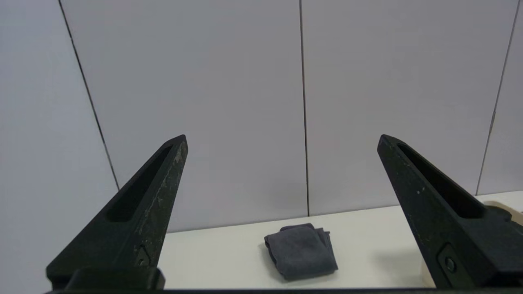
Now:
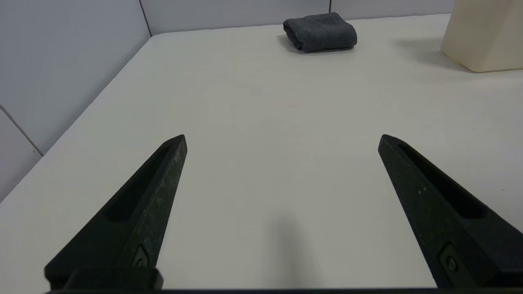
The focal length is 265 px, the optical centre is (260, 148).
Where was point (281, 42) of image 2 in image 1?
[262, 256]
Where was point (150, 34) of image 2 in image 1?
hidden
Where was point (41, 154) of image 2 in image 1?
out of view
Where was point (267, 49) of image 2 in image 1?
[250, 271]
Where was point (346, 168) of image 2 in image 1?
out of view
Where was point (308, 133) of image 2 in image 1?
out of view
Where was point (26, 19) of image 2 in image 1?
out of view
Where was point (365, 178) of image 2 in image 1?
out of view
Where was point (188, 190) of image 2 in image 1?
out of view
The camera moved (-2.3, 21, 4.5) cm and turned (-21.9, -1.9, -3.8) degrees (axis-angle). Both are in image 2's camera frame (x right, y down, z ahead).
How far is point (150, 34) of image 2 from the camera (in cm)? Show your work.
Same point in image 1: hidden, so can't triangulate
Depth by eye ≈ 59.7 cm
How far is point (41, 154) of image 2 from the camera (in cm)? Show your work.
Same point in image 1: out of view, so can't triangulate
Depth by eye ≈ 29.3 cm
